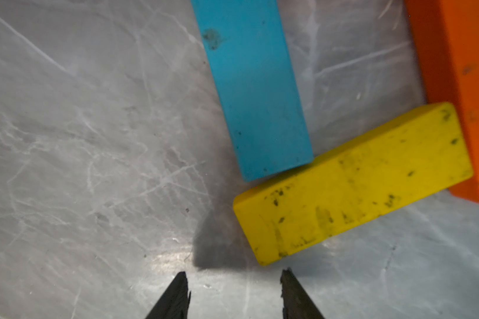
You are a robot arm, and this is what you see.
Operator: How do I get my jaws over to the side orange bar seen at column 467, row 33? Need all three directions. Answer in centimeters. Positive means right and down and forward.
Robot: [8.1, -9.7, 2.0]
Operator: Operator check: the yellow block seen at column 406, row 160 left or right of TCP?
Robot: right
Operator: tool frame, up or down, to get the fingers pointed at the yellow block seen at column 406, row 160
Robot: up
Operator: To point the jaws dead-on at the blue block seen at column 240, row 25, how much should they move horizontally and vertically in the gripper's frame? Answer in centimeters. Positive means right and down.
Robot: [0.1, -10.0]
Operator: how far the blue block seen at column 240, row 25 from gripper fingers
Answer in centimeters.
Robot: 10.2
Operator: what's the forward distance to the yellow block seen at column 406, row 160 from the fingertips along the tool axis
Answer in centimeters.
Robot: 0.9
